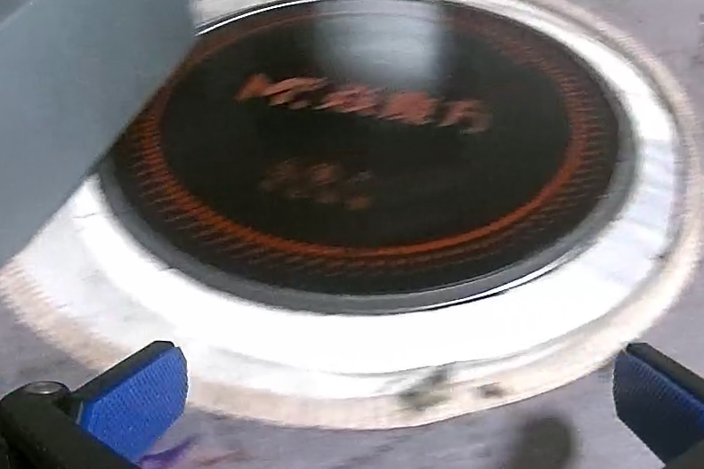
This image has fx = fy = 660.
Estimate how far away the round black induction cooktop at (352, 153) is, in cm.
27.7
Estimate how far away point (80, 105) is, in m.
0.232
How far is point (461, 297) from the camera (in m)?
0.204
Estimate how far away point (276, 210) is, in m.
0.235
